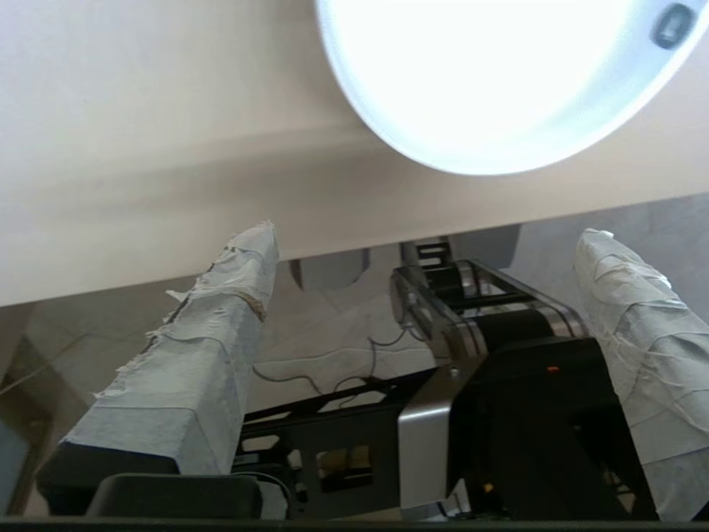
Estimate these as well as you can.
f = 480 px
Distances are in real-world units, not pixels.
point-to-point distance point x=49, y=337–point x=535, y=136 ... 164 cm
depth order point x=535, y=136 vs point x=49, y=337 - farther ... Point x=49, y=337
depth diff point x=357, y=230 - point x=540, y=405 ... -20 cm
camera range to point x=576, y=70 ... 17 cm
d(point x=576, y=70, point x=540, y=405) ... 35 cm
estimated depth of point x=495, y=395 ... 47 cm
